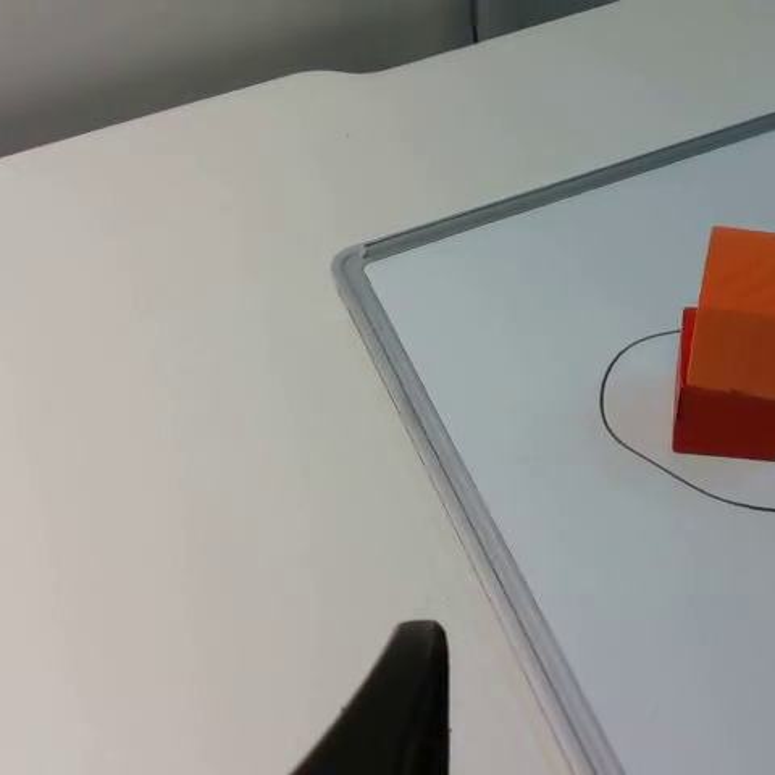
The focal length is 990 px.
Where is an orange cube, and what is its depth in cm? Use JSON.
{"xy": [766, 281], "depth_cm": 40.1}
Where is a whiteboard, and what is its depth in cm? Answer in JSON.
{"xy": [701, 636], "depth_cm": 41.1}
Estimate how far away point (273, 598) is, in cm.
44.0
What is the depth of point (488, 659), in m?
0.413
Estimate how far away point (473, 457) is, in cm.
48.0
